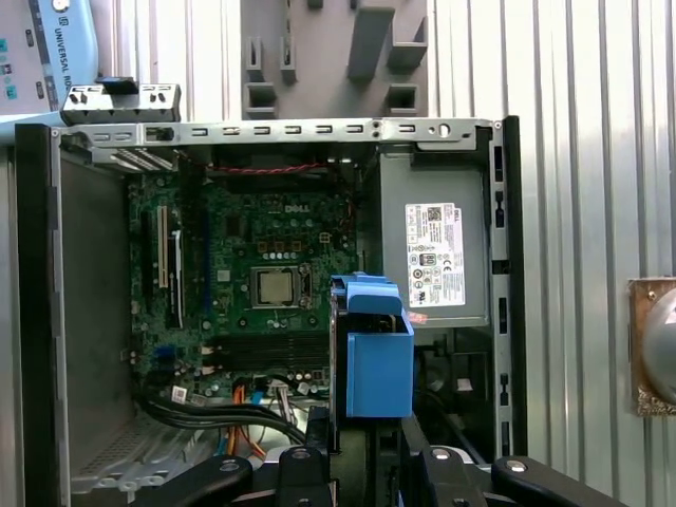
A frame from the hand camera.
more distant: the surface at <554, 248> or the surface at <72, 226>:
the surface at <554, 248>
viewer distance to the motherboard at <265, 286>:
444 millimetres
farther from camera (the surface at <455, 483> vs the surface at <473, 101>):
the surface at <473, 101>
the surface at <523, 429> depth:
302 millimetres
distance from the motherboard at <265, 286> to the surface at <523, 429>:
272 millimetres
